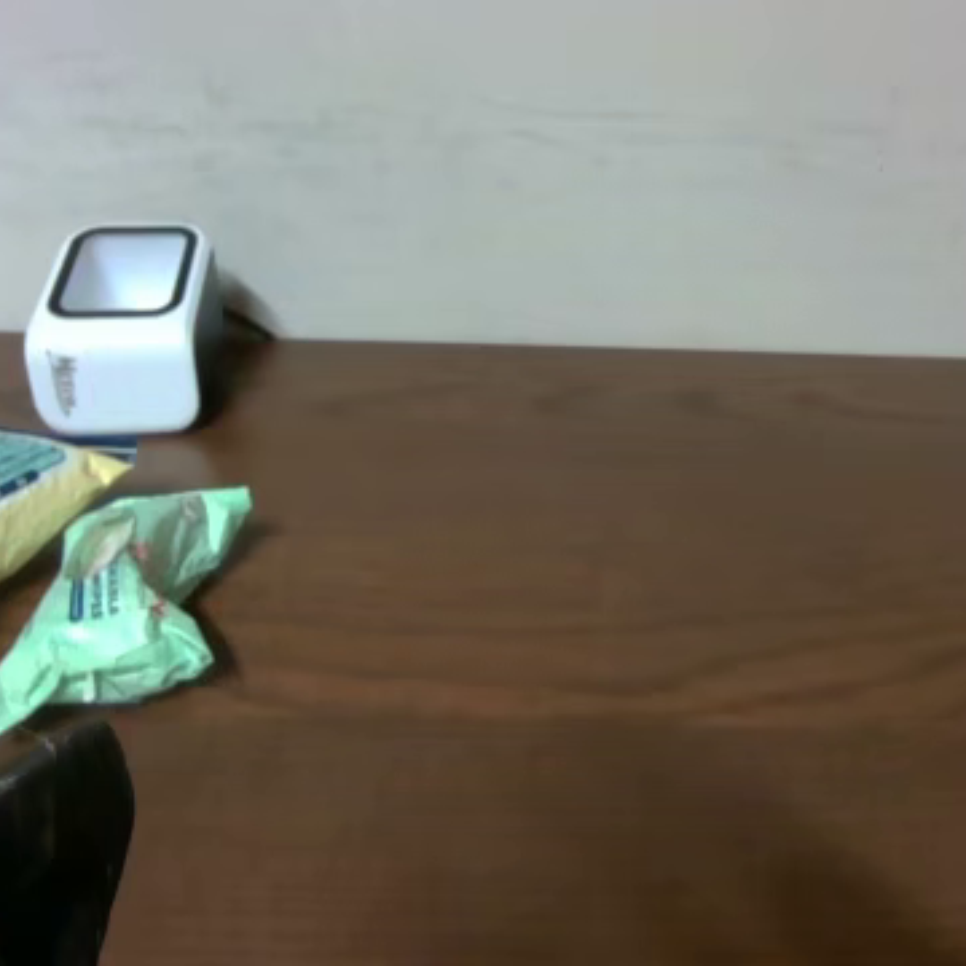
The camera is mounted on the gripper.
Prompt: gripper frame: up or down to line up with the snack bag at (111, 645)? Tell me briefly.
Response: Move the gripper down.

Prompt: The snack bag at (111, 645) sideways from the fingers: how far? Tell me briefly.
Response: Best guess: 15.7 cm left.

